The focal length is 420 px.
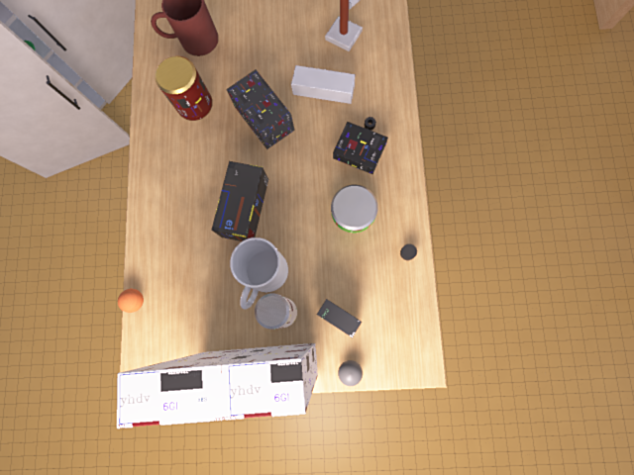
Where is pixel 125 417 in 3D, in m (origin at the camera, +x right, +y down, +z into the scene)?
(-0.205, 0.192, 0.448)

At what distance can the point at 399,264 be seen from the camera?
765 millimetres

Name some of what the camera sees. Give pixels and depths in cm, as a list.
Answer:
- can (275, 312): 62.7 cm
- mug (258, 268): 77.2 cm
- block (323, 84): 79.9 cm

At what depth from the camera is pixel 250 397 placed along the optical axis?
44.6cm

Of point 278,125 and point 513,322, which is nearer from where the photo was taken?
point 278,125

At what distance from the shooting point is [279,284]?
2.434 ft

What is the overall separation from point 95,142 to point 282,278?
135.3 centimetres

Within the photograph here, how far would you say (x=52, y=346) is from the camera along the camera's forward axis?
1651mm

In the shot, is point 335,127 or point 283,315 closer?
point 283,315

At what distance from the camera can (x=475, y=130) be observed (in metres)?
1.743

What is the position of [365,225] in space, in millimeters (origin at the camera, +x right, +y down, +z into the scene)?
(86, -22, 748)

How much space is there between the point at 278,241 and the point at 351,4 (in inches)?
20.14

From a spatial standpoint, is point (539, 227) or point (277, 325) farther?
point (539, 227)

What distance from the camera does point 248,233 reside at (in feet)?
2.393

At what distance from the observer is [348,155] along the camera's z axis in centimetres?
77.8

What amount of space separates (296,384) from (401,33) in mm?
732

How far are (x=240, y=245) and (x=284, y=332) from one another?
0.188 meters

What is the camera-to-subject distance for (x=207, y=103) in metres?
0.815
